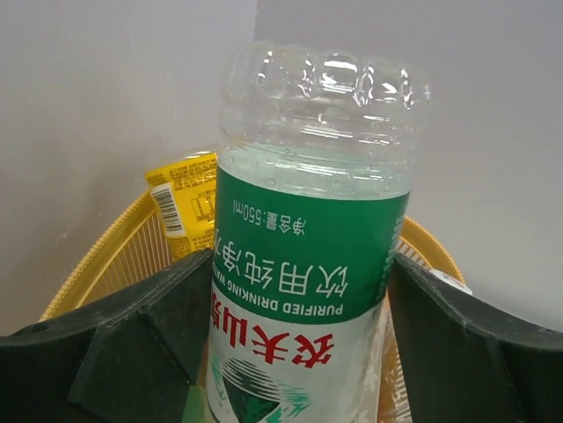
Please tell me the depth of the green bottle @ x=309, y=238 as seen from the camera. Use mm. 107 mm.
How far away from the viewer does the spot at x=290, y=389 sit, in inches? 4.8 in.
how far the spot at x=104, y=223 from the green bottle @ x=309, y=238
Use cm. 24.0 cm.
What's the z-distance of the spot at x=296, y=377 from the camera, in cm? 12.1 cm.
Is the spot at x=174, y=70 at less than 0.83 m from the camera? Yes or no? Yes.
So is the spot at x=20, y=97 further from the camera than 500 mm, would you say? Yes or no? No.
